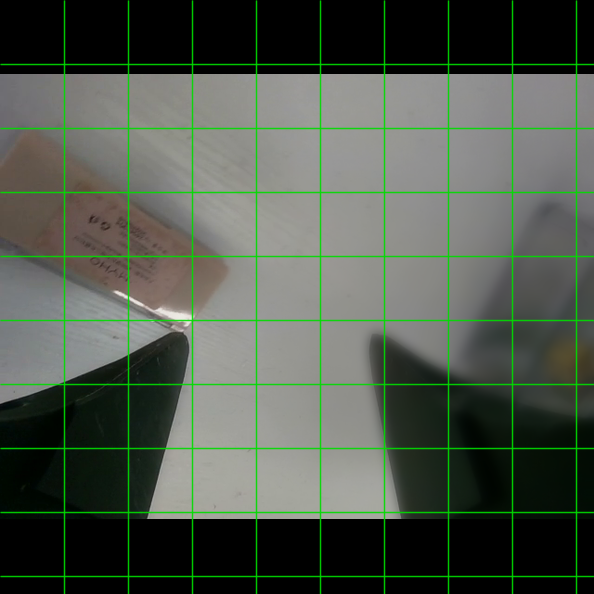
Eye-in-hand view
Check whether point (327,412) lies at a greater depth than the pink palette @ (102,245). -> yes
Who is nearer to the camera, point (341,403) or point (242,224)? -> point (242,224)
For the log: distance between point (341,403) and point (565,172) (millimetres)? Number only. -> 286
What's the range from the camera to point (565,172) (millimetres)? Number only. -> 322
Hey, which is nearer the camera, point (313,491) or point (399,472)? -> point (399,472)
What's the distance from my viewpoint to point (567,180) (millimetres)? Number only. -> 327
